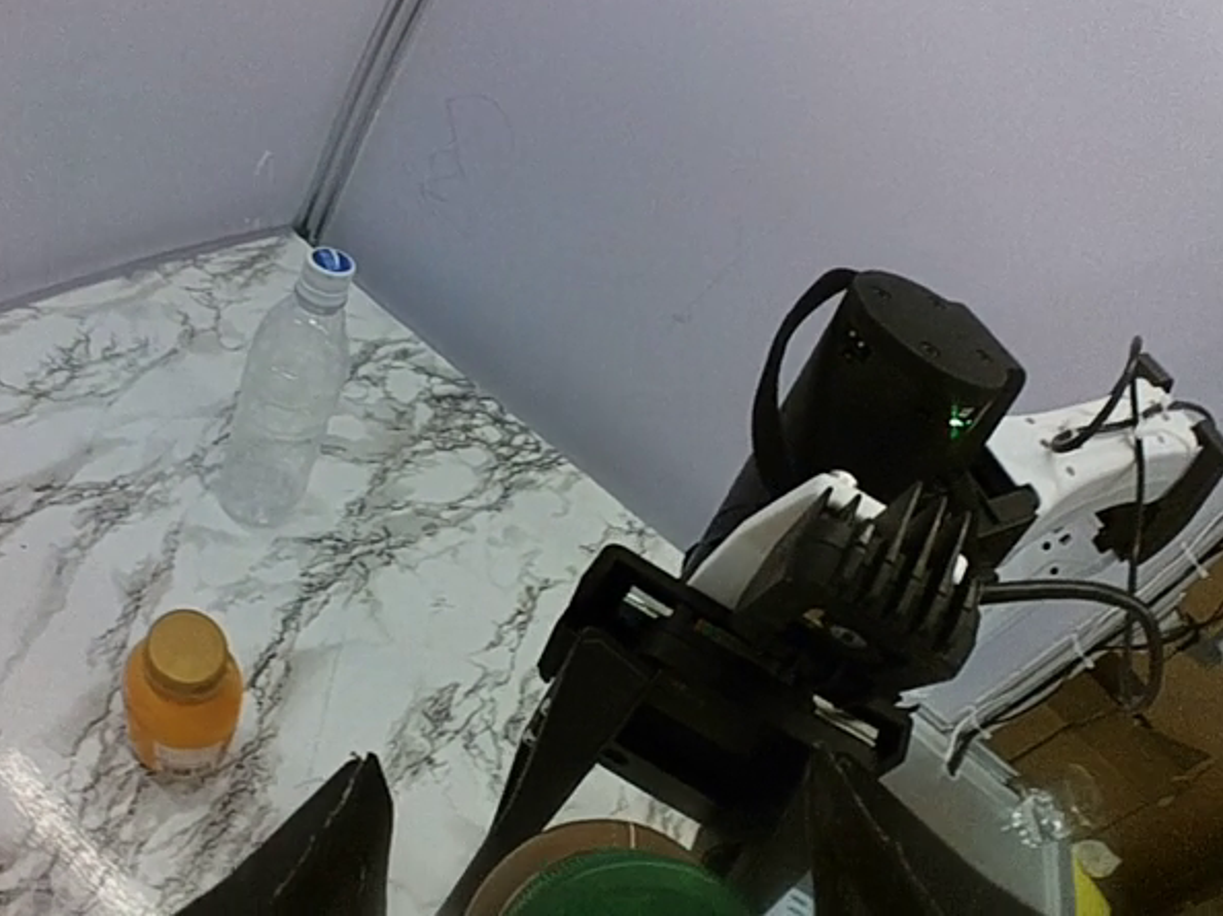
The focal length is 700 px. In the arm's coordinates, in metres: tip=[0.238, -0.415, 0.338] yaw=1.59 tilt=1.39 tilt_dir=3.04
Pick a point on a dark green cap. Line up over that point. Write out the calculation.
Dark green cap: pixel (602, 884)
Where the gripper would land: below the image
Error right in the image ≈ 0.001 m
Error up in the image ≈ -0.013 m, ignoring height (the point only appears above the landing spot because of the viewpoint)
Image right, in the arm's axes = (cos(yaw), sin(yaw)) = (cos(1.59), sin(1.59)) = (-0.019, 1.000)
Image up, in the arm's axes = (-sin(yaw), cos(yaw)) = (-1.000, -0.019)
Move = error right × image right + error up × image up = 0.001 × (-0.019, 1.000) + (-0.013) × (-1.000, -0.019) = (0.013, 0.001) m
Goal = tip + move = (0.238, -0.415) + (0.013, 0.001) = (0.251, -0.414) m
Length of the move = √(0.013² + 0.001²) = 0.013 m
Lined up before moving (within 0.02 m)? 0.013 < 0.02, so yes
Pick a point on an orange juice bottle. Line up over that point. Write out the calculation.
Orange juice bottle: pixel (180, 678)
Where the gripper would land: below the image
Error right in the image ≈ -0.085 m
Error up in the image ≈ 0.097 m
Image right, in the arm's axes = (cos(yaw), sin(yaw)) = (cos(1.59), sin(1.59)) = (-0.019, 1.000)
Image up, in the arm's axes = (-sin(yaw), cos(yaw)) = (-1.000, -0.019)
Move = error right × image right + error up × image up = -0.085 × (-0.019, 1.000) + 0.097 × (-1.000, -0.019) = (-0.095, -0.087) m
Goal = tip + move = (0.238, -0.415) + (-0.095, -0.087) = (0.143, -0.502) m
Length of the move = √((-0.095)² + (-0.087)²) = 0.129 m
Lined up before moving (within 0.02 m)? 0.129 ≥ 0.02, so no
